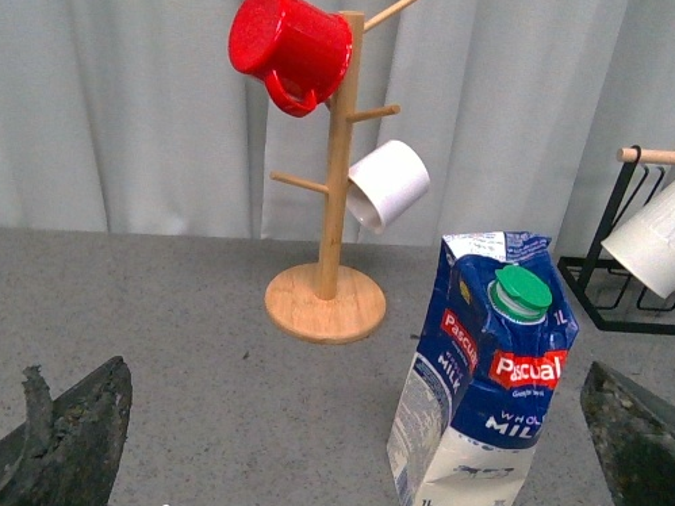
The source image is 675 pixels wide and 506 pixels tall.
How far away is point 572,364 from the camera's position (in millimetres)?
548

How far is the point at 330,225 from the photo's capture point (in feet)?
1.735

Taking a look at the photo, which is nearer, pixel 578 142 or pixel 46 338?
pixel 46 338

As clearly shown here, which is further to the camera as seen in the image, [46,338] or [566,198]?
[566,198]

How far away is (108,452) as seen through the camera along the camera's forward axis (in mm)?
85

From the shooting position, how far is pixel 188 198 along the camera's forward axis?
66.7 centimetres

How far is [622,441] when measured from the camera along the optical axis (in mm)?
90

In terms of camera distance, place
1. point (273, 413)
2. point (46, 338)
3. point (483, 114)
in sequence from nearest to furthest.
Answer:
point (273, 413), point (46, 338), point (483, 114)

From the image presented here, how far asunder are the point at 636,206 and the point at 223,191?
18.70 inches

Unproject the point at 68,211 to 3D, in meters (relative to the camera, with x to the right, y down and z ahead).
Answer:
(-0.341, -0.052, 0.664)

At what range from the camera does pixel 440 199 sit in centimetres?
69.3

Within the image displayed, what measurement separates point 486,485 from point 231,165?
0.451 meters

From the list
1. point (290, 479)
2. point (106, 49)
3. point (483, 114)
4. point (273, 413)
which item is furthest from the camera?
point (483, 114)

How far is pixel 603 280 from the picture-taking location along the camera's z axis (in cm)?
68.4

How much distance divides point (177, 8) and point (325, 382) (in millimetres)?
406

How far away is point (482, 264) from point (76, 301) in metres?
0.434

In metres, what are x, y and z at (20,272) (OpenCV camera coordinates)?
(-0.357, 0.022, 0.584)

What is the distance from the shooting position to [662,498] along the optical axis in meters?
0.082

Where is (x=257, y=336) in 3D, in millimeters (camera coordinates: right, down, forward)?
(-80, 83, 534)

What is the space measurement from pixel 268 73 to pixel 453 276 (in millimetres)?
204

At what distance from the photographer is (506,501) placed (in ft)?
1.217

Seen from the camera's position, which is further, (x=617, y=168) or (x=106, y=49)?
(x=617, y=168)

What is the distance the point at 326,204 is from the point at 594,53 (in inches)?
13.83
